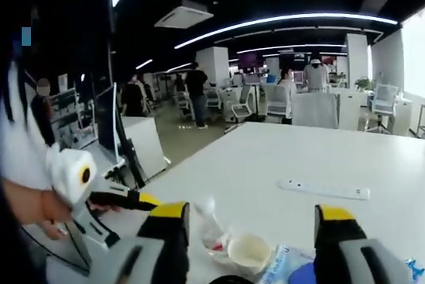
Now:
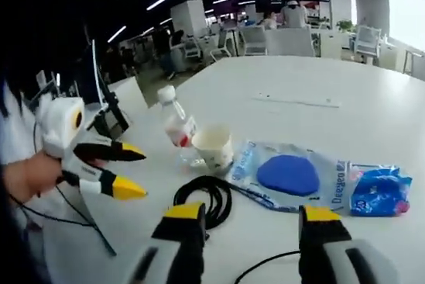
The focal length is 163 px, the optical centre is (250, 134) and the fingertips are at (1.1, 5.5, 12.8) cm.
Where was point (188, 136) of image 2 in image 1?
[223, 245]
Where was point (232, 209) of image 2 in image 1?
out of view
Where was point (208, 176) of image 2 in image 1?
[237, 276]
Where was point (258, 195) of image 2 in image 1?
out of view
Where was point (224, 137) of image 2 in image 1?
[261, 255]
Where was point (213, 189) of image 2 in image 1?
out of view
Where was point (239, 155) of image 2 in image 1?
[272, 262]
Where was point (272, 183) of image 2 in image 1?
out of view
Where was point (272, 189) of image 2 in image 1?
out of view
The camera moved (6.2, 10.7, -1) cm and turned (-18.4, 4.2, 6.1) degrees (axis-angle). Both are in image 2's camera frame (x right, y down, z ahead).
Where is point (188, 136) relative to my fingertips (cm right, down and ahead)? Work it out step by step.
In image 1: (223, 245)
Lens distortion: too large to triangulate
Depth by eye ≈ 28.2 cm
Right of the camera ≈ -11.2 cm
Down from the camera ≈ 0.4 cm
From the fingertips = (right, down, depth) − fingertips = (-11.2, 0.4, 28.2) − (1.1, 5.5, 12.8) = (-12.3, -5.1, 15.4) cm
Is that point where the fingertips would close? no
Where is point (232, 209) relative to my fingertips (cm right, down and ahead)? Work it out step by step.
In image 1: out of view, so can't triangulate
Depth by eye ≈ 25.2 cm
Right of the camera ≈ -3.0 cm
Down from the camera ≈ 12.5 cm
From the fingertips = (right, down, depth) − fingertips = (-3.0, 12.5, 25.2) − (1.1, 5.5, 12.8) = (-4.1, 7.0, 12.4) cm
Is that point where the fingertips would close? no
